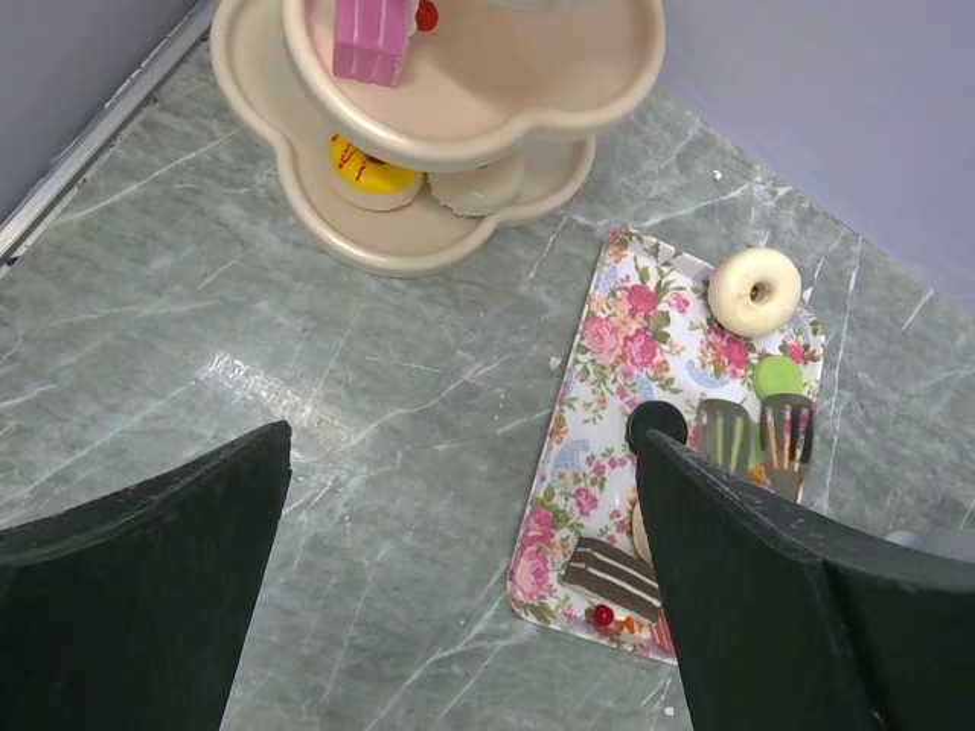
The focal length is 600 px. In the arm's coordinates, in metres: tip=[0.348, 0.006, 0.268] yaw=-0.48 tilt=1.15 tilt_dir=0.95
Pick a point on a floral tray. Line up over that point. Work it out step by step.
Floral tray: at (610, 328)
Spot straight below the gripper: (354, 486)
Error right in the picture ≈ 0.182 m
Error up in the picture ≈ 0.124 m
Picture right, in the arm's axes = (cos(yaw), sin(yaw)) = (cos(-0.48), sin(-0.48)) = (0.887, -0.462)
Picture up, in the arm's axes = (-sin(yaw), cos(yaw)) = (0.462, 0.887)
Move = error right × picture right + error up × picture up = 0.182 × (0.887, -0.462) + 0.124 × (0.462, 0.887) = (0.219, 0.026) m
Goal = tip + move = (0.348, 0.006) + (0.219, 0.026) = (0.567, 0.032) m
Length of the move = √(0.219² + 0.026²) = 0.221 m
Lined up to begin with (within 0.02 m)? 0.221 ≥ 0.02, so no
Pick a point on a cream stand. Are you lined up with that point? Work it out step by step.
Cream stand: at (457, 107)
Spot straight below the gripper: (354, 486)
Error right in the picture ≈ 0.026 m
Error up in the picture ≈ 0.188 m
Picture right, in the arm's axes = (cos(yaw), sin(yaw)) = (cos(-0.48), sin(-0.48)) = (0.887, -0.462)
Picture up, in the arm's axes = (-sin(yaw), cos(yaw)) = (0.462, 0.887)
Move = error right × picture right + error up × picture up = 0.026 × (0.887, -0.462) + 0.188 × (0.462, 0.887) = (0.110, 0.155) m
Goal = tip + move = (0.348, 0.006) + (0.110, 0.155) = (0.458, 0.161) m
Length of the move = √(0.110² + 0.155²) = 0.190 m
Lined up (within 0.02 m)? 0.190 ≥ 0.02, so no
